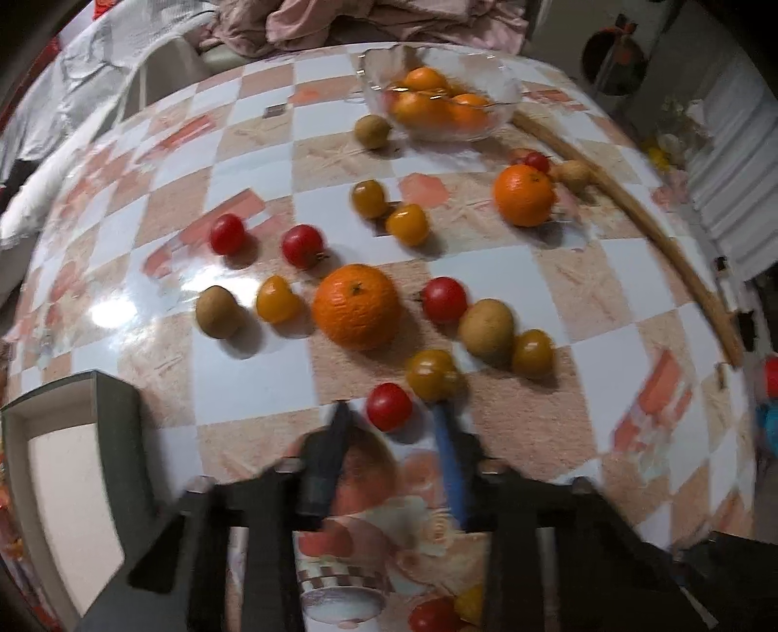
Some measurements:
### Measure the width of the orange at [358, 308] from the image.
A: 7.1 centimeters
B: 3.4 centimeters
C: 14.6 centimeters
B

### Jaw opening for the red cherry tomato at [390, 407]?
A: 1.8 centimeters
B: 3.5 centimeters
A

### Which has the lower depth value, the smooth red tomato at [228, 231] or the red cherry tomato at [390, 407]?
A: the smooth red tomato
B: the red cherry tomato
B

